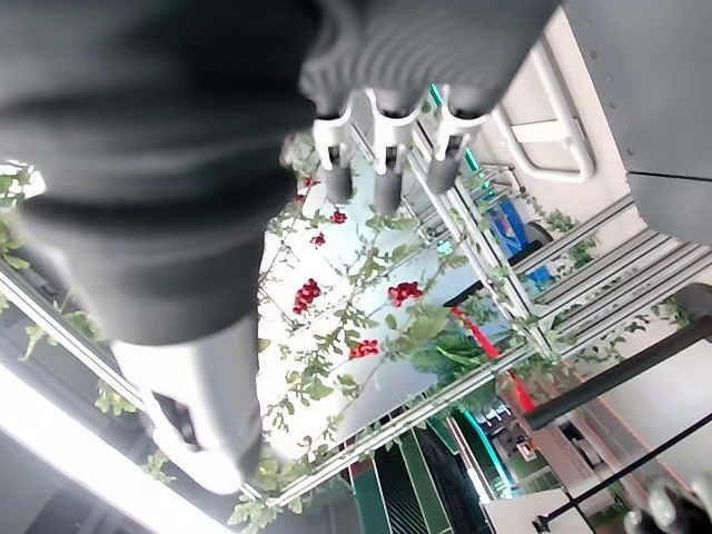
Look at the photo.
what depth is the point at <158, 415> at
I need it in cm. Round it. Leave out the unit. 14
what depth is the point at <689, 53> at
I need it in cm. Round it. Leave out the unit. 44
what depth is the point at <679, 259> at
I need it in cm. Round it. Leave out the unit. 100
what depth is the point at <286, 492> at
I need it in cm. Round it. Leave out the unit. 119
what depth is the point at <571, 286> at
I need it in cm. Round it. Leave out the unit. 109
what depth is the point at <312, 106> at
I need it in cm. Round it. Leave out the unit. 7
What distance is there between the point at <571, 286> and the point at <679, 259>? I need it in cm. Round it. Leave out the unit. 27
